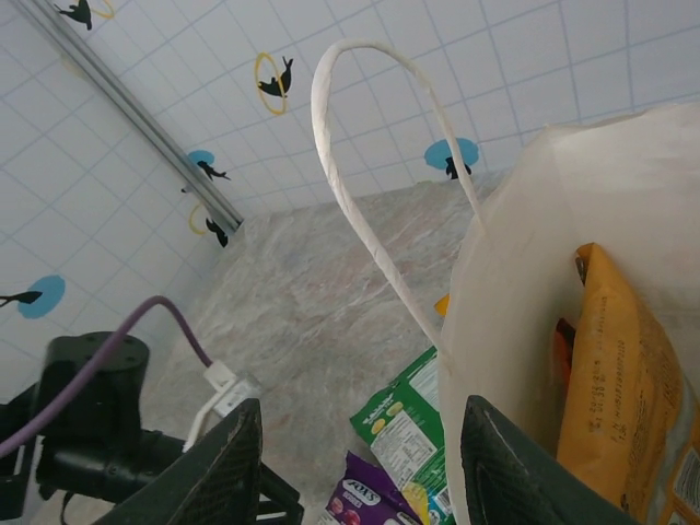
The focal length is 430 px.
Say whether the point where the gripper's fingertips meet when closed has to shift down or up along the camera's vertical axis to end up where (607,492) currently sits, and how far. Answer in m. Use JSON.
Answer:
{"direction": "down", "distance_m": 0.055}

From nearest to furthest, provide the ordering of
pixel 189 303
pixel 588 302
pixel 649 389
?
1. pixel 649 389
2. pixel 588 302
3. pixel 189 303

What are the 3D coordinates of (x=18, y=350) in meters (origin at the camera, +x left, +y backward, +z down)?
(0.550, -0.692, 0.143)

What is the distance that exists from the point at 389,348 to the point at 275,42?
48.1 cm

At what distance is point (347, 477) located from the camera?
41.0cm

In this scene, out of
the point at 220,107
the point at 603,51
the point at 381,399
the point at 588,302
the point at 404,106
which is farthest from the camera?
the point at 220,107

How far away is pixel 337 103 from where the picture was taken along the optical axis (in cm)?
68.5

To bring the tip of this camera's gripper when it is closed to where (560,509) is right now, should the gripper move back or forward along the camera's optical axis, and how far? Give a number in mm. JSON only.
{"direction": "back", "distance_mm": 42}

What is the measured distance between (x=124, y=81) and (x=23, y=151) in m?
0.225

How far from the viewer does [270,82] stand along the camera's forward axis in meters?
0.702

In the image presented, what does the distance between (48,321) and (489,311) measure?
79.9 cm

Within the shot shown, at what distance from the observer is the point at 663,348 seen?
0.225 m

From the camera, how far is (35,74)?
733 mm

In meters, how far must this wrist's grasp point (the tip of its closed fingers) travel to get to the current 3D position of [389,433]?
0.337

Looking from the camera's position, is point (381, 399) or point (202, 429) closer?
point (202, 429)

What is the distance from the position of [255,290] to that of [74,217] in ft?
1.178

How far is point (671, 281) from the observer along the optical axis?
0.793 feet

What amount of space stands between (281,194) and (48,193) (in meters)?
0.419

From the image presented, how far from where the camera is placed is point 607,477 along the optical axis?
167 mm

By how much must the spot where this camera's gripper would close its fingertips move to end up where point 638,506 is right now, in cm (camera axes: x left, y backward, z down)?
(-12.2, -9.0, 7.2)

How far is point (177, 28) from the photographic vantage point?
2.241ft

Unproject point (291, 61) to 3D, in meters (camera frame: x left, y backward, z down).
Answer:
(0.097, -0.657, -0.311)

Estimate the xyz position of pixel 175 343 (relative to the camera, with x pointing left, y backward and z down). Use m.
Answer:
(0.326, -0.778, 0.148)

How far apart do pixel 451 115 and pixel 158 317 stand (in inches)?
27.02

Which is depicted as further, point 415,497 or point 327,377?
point 327,377

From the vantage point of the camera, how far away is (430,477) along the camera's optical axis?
35.5 centimetres
